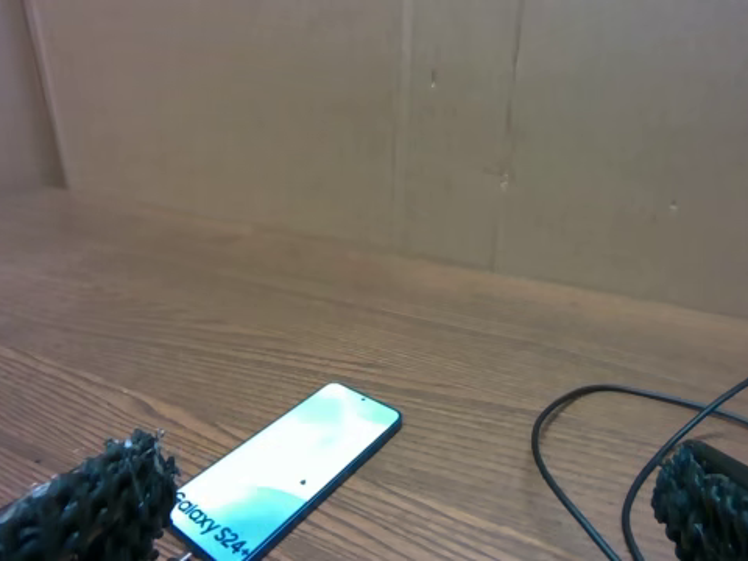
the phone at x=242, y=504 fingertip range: 26cm
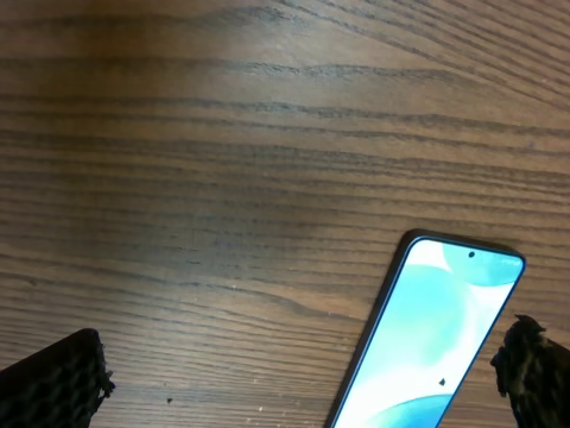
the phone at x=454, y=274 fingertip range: 14cm
